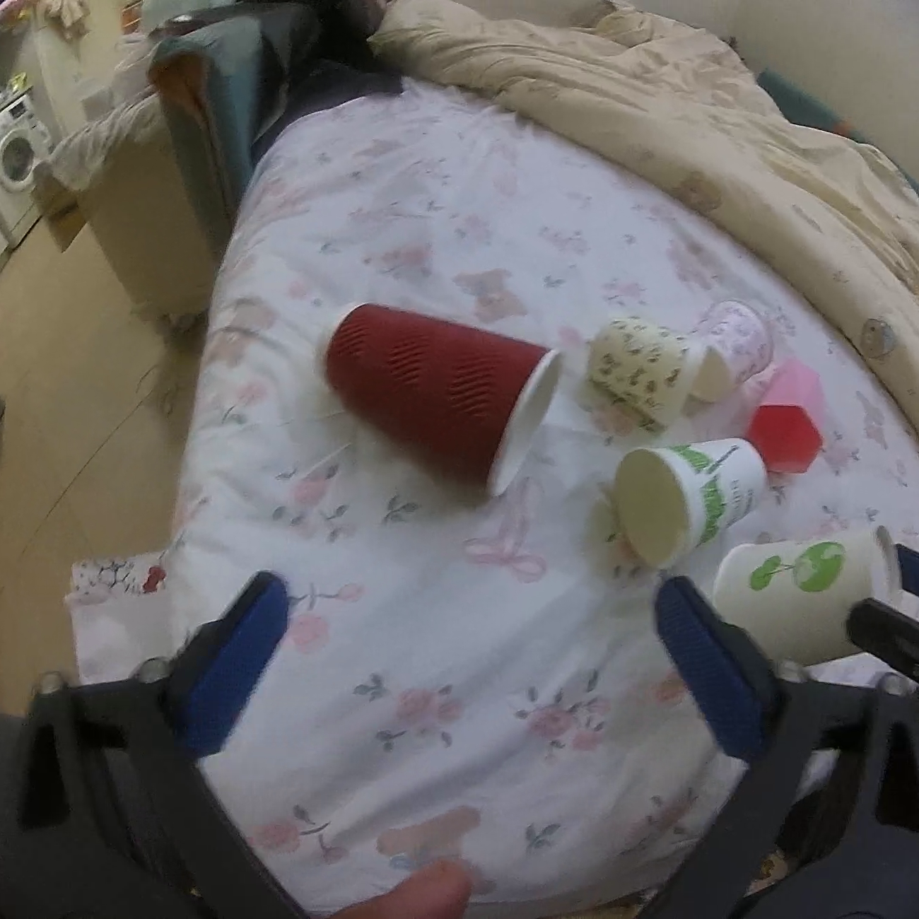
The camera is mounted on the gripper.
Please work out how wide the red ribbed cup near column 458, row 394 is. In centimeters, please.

7.1 cm wide.

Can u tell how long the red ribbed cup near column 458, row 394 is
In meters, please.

It measures roughly 0.134 m.

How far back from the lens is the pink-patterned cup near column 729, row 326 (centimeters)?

The depth is 27.3 cm.

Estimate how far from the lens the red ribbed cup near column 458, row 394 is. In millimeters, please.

The red ribbed cup near column 458, row 394 sits about 203 mm away.

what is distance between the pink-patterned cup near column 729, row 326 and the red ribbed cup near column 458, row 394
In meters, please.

They're about 0.220 m apart.

